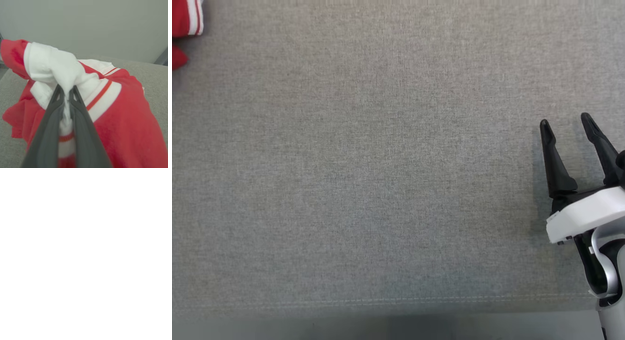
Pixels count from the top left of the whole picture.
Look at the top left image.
What distance is the spot at (50, 28) from the camera at? (in centimetres)
55.7 centimeters
How much further away from here is the spot at (94, 37) than the spot at (133, 67)? (in centimetres)
29.1 centimeters
Tell me the distance from the viewpoint to the spot at (5, 128). (in centimetres)
17.1 centimeters
How far is the spot at (148, 10) from where the picture was taken? (in centimetres)
48.5 centimeters
What is the depth value of the spot at (9, 148)? (in centimetres)
15.6 centimeters
How far from the camera would you say the spot at (132, 33) is? (in centimetres)
56.8 centimeters
How far apart, point to point, are the spot at (5, 128) and the spot at (94, 37)? (in centimetres)
55.8 centimeters
